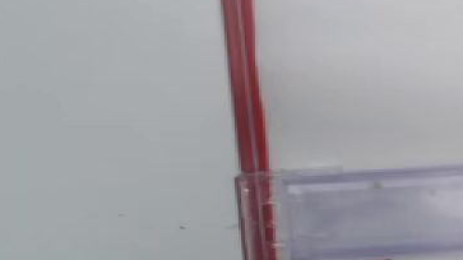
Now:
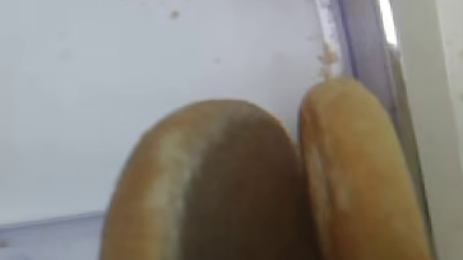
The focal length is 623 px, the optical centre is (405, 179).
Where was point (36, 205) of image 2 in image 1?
[414, 155]
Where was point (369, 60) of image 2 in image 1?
out of view
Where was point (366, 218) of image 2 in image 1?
out of view
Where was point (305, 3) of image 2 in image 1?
out of view
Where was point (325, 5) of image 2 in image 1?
out of view
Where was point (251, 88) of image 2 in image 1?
out of view
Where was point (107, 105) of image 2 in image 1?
out of view
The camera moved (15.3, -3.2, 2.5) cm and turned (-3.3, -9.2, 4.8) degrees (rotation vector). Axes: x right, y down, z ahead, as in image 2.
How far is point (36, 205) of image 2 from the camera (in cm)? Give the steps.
Match in image 1: (414, 155)
Lens distortion: small
Corrected for the turn = (414, 155) rotated by (3.3, 9.2, -4.8) degrees = (512, 113)
Parallax in x = 512 - 36 = 476 px
Pixels from centre = 512 - 405 = 107 px
Depth = (focal length · move right - pixels from centre · move ahead) / parallax = (623 · 15.3 - 107 · 2.5) / 476 = (9531.9 - 267.5) / 476 = 9264.4 / 476 = 19.5 cm
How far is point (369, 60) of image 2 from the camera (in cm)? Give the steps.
Match in image 1: out of view, so can't triangulate
Depth ≈ 17.0 cm
